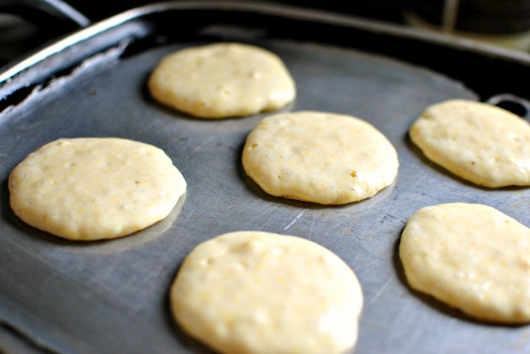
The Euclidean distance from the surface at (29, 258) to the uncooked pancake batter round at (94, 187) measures 4.7 centimeters.
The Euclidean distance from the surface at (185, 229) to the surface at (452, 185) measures 13.7 centimeters.
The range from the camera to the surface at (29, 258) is 40.0 centimeters.
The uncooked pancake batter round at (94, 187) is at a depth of 42.5 centimeters.
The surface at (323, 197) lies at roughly 43.2 centimeters from the camera.
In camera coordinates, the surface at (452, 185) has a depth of 45.0 centimeters.
